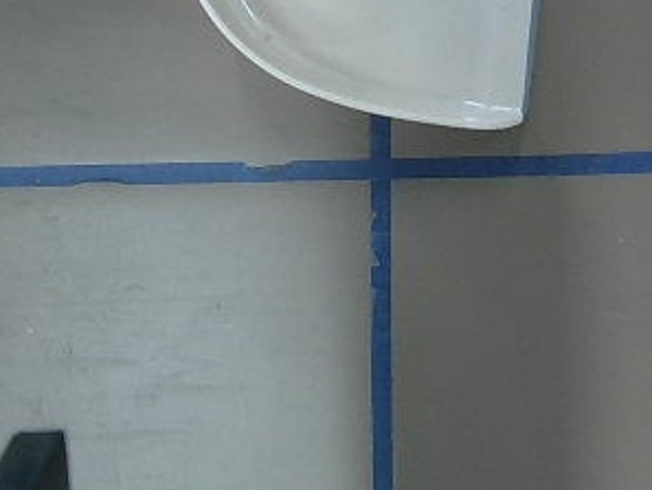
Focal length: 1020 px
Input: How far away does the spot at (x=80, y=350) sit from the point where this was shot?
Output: 18.8 inches.
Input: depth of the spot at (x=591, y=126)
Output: 18.8 inches.
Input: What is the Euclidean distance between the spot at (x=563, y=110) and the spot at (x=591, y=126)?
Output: 0.6 inches.
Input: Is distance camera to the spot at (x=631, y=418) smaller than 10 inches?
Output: No.
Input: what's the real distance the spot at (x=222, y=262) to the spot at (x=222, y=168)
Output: 1.8 inches.
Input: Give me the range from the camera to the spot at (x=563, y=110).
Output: 18.8 inches.
